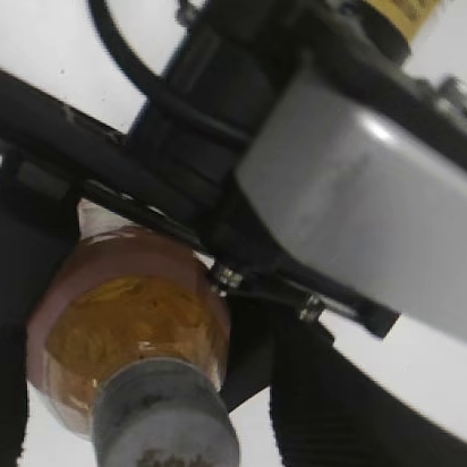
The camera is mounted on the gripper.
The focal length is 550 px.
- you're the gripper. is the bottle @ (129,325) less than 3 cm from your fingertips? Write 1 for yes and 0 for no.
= 1
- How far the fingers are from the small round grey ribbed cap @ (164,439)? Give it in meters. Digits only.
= 0.02
